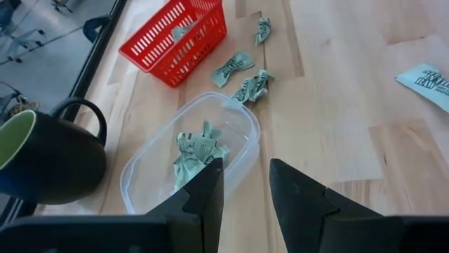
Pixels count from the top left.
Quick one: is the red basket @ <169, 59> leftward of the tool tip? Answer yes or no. yes
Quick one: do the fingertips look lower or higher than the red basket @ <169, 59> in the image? The fingertips are lower in the image.
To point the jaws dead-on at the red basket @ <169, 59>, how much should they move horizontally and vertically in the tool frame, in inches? It's 3.4 inches to the left and 1.5 inches up in the gripper's frame.
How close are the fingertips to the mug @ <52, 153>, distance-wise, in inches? Around 9.5 inches, I'd say.
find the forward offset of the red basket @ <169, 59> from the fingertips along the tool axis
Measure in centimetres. Estimated 22.0 centimetres.
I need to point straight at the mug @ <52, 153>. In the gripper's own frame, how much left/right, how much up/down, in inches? Aligning the claw with the mug @ <52, 153> in the gripper frame takes 7.9 inches to the left and 2.1 inches down.
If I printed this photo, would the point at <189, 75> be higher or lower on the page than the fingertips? In the photo, the point at <189, 75> appears higher than the fingertips.
